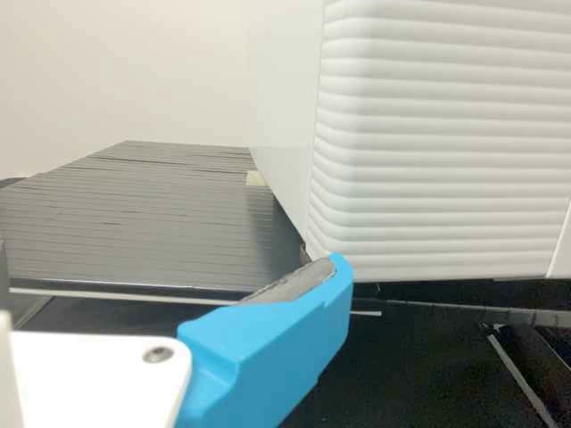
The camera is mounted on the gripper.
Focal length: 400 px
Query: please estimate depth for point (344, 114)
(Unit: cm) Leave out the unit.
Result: 18.7
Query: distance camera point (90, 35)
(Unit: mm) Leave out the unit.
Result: 866
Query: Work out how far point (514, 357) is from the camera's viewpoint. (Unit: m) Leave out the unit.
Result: 0.453
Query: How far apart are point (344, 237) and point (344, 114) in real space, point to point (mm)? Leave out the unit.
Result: 61
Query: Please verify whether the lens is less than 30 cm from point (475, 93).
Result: Yes
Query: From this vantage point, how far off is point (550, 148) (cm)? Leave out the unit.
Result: 19.9
